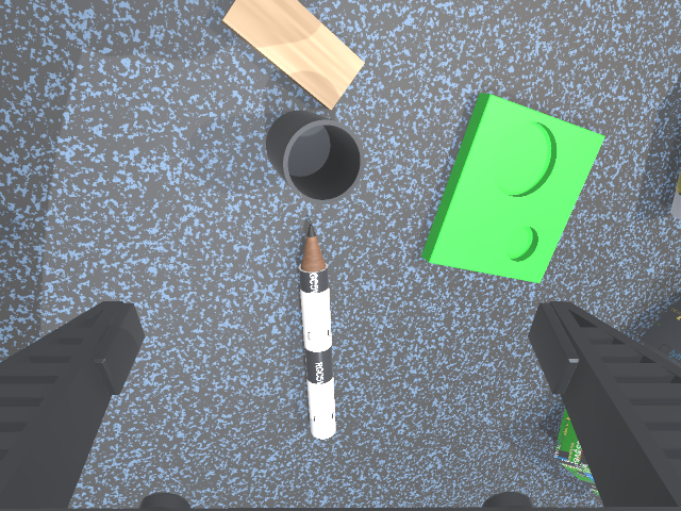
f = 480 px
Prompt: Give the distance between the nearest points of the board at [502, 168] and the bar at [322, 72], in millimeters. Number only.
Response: 71

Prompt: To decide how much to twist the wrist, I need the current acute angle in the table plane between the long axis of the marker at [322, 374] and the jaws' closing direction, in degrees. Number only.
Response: 88

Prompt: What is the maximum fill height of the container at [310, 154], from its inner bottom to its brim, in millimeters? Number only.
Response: 43

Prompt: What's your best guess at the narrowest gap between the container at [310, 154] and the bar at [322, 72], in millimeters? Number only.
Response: 5

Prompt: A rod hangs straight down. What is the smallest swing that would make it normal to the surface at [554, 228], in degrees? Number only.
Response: 0

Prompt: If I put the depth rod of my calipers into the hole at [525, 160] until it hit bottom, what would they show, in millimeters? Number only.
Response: 5

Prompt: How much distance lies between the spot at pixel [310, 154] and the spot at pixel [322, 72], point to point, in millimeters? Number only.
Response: 39

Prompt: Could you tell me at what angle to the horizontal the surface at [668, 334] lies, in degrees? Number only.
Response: 90

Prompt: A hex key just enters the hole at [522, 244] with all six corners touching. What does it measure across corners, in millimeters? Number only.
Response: 23

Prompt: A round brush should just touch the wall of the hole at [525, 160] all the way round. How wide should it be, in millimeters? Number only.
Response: 43

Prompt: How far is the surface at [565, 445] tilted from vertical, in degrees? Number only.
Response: 0

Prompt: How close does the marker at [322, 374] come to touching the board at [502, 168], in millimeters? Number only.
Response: 60

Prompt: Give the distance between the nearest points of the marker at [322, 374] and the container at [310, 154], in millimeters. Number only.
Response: 22

